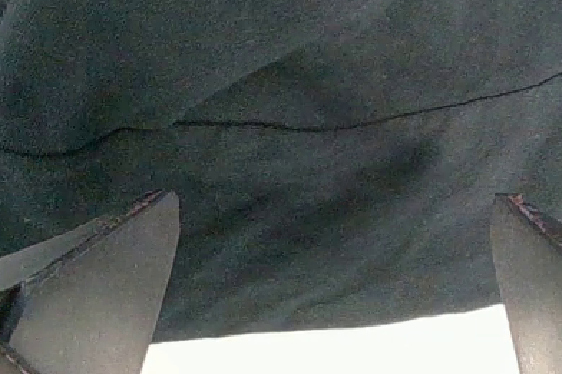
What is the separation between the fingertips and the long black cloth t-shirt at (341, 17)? 49 mm
